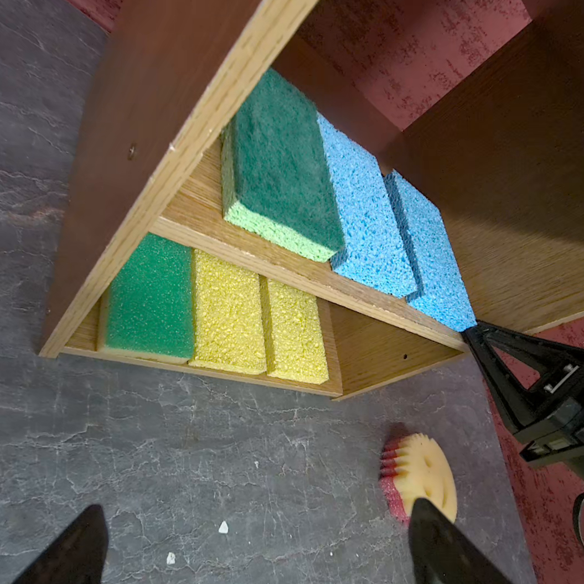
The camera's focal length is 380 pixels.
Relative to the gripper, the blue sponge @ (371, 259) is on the right.
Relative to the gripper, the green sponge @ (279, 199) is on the right.
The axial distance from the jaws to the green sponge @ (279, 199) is 5.0 inches.
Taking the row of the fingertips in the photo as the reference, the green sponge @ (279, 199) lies above it.
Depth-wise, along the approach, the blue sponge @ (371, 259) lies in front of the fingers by 6.4 inches.
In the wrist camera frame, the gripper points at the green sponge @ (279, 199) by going up.
